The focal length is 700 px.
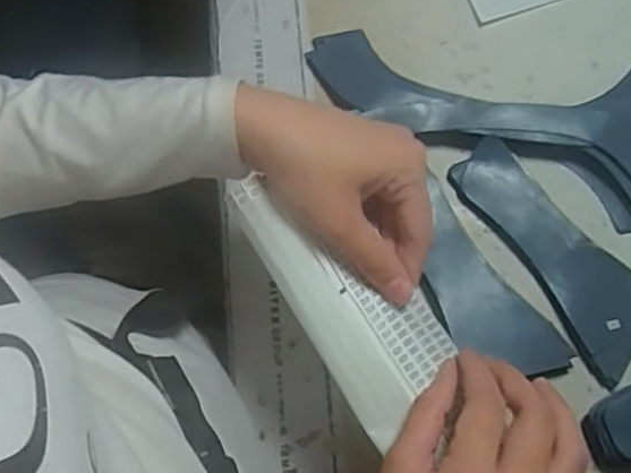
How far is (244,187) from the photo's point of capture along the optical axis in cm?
33.4

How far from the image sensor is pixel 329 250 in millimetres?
338

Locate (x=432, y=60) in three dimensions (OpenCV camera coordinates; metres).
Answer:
(0.084, -0.127, 0.498)

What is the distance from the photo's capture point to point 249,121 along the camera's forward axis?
31.4 centimetres

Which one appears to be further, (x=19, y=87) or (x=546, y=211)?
(x=546, y=211)

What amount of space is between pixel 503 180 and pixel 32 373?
0.348 meters

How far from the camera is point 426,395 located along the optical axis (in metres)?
0.333

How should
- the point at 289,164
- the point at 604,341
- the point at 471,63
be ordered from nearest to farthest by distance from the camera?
the point at 289,164 < the point at 604,341 < the point at 471,63

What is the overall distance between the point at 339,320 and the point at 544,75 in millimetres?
264

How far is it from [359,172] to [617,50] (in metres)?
0.285

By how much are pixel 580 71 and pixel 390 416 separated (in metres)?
0.297

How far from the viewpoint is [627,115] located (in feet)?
1.509

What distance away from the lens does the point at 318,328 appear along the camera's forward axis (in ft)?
1.131

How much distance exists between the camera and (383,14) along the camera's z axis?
0.503 meters

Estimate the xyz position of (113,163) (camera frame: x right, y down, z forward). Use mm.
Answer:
(-95, -34, 327)

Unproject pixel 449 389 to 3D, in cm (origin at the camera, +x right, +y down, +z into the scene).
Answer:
(6.3, 7.2, 33.0)

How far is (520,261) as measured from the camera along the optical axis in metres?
0.462

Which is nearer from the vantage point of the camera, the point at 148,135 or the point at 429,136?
the point at 148,135

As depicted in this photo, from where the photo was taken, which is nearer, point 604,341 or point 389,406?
point 389,406

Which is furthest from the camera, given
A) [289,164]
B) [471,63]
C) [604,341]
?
[471,63]

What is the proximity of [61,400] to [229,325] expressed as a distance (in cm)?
26.9

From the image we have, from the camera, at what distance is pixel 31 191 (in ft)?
1.117

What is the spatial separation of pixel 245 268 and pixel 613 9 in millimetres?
323
